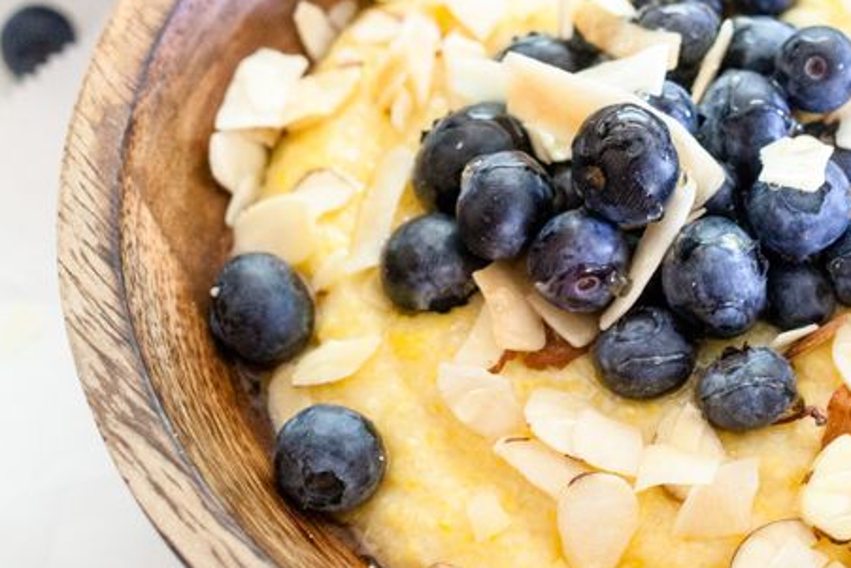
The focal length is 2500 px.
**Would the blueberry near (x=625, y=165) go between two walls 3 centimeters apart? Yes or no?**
yes

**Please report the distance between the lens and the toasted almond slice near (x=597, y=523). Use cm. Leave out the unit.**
31.0

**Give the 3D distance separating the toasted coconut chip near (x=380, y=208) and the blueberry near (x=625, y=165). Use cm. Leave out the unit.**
4.4

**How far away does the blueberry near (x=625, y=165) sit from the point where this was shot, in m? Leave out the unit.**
0.309

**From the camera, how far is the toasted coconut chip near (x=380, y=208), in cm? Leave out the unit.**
33.7

